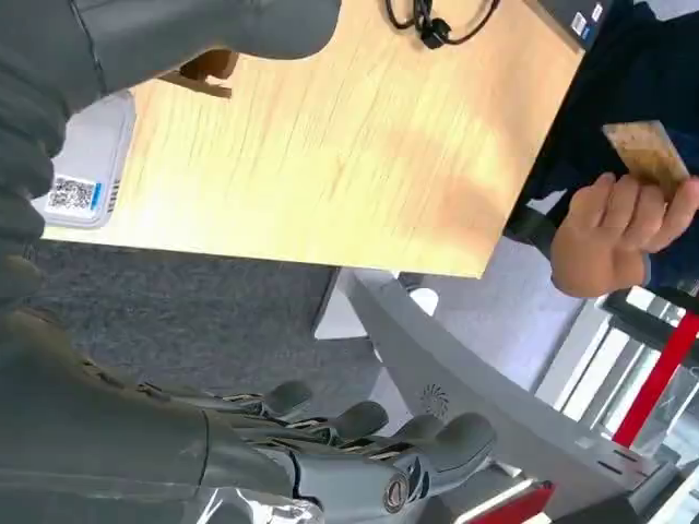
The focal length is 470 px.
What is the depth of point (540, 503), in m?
1.027
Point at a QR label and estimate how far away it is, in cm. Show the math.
Location: (72, 201)
Edge pixels: (69, 215), (77, 177)
Span in the image = √((77 − 69)² + (215 − 177)²) = 39 px
Real span ≈ 2.2 cm
Depth = focal length × real span / span in the image = 470 × 2.2 / 39 = 26.5 cm
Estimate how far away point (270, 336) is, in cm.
149.2
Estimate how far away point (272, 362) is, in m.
1.557
